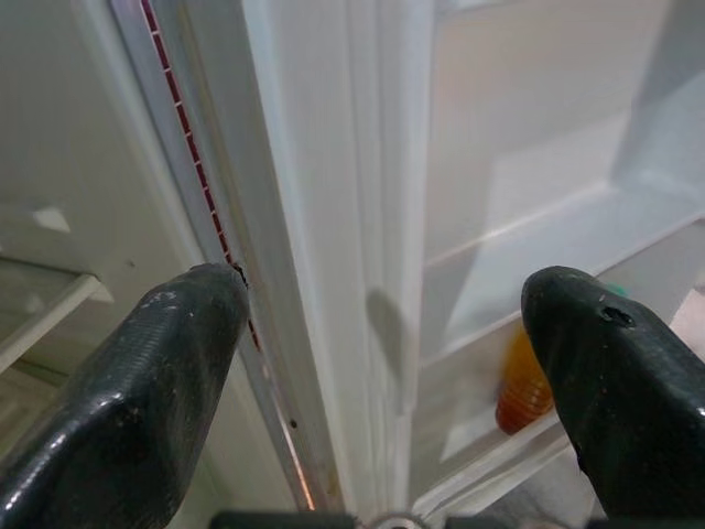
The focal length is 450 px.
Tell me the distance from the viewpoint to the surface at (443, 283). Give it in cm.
31.4 centimeters
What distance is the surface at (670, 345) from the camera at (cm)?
6.5 centimeters
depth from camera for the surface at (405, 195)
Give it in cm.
16.2 centimeters
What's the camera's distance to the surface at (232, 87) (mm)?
183 millimeters
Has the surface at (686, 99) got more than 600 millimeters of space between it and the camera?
no
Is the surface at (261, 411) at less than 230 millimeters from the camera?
no
